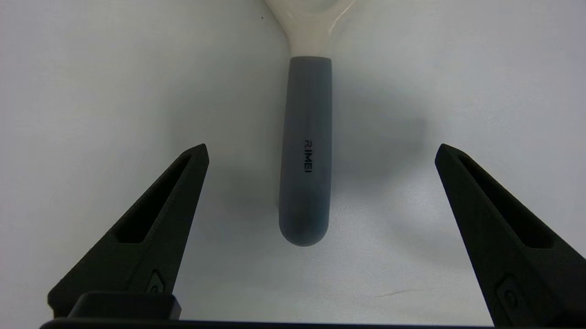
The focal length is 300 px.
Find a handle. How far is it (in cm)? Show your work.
Position in the image: (306, 156)
Opposite edges: (302, 245), (311, 56)
Size in the image = sqrt((311 - 302)^2 + (245 - 56)^2) = 189 px
Actual size: about 8.0 cm
Distance from the camera = focal length * actual size / size in the image = 300 * 8.0 / 189 = 12.7 cm
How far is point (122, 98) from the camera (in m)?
0.157
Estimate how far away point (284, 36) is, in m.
0.152
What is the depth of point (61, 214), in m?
0.164
